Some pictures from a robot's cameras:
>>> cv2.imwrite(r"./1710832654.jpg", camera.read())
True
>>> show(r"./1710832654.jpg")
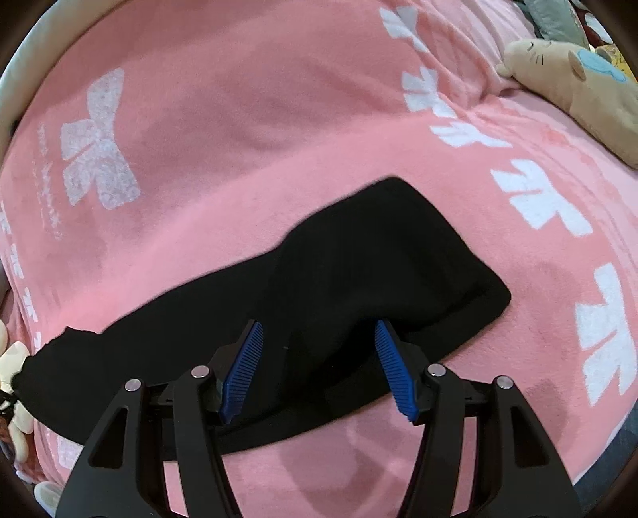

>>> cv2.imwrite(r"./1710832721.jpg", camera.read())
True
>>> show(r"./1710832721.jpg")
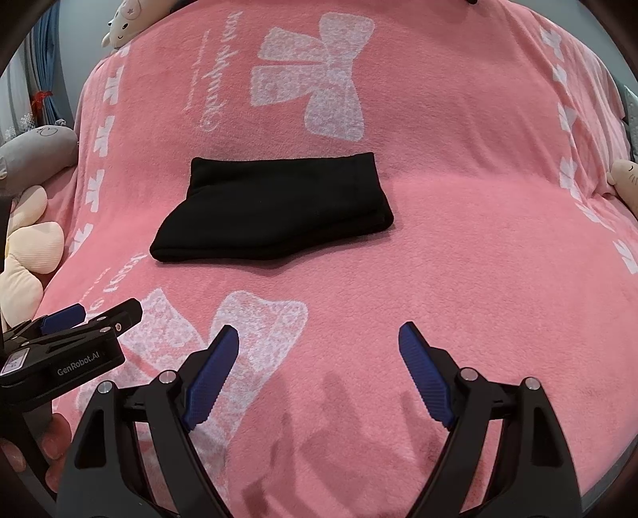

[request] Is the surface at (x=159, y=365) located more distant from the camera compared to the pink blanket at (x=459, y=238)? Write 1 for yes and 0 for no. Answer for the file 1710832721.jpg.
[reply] 0
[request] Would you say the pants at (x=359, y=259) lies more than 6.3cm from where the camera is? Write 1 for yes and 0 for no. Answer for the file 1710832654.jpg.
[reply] 1
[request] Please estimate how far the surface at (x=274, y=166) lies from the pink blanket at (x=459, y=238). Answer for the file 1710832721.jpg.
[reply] 28.5cm
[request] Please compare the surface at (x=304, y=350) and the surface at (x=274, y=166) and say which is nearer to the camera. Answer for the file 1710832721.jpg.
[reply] The surface at (x=304, y=350)
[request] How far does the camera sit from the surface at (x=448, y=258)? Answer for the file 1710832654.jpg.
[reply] 12.7cm
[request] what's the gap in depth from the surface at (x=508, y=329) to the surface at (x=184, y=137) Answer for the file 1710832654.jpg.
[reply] 20.2cm
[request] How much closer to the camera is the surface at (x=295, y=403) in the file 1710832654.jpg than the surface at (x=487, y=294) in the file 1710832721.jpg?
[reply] 6.6cm
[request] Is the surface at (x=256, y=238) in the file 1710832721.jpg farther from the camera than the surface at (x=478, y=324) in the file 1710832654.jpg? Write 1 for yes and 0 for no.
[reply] 1
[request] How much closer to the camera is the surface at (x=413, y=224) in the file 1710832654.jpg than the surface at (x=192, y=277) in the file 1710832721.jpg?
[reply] 12.6cm
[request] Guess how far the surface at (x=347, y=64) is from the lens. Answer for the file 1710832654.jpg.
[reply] 28.6cm
